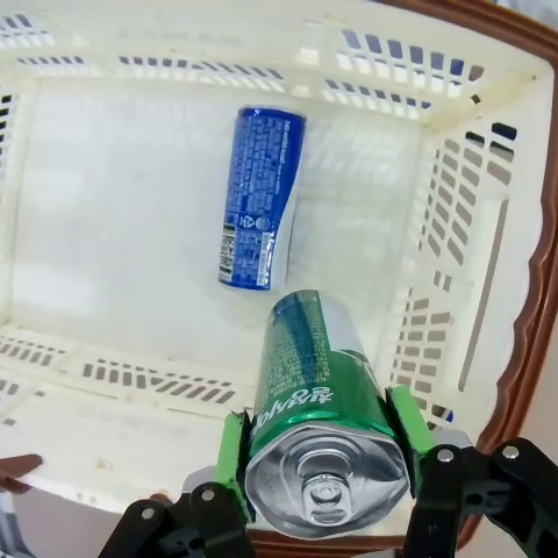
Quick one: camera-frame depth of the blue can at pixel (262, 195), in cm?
I'd say 28.4 cm.
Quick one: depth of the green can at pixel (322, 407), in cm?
I'd say 11.0 cm.
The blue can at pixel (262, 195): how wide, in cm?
It's about 4.4 cm across.
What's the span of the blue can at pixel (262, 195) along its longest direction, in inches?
Roughly 5.0 in.
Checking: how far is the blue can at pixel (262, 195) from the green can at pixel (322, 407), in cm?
I'd say 20.1 cm.
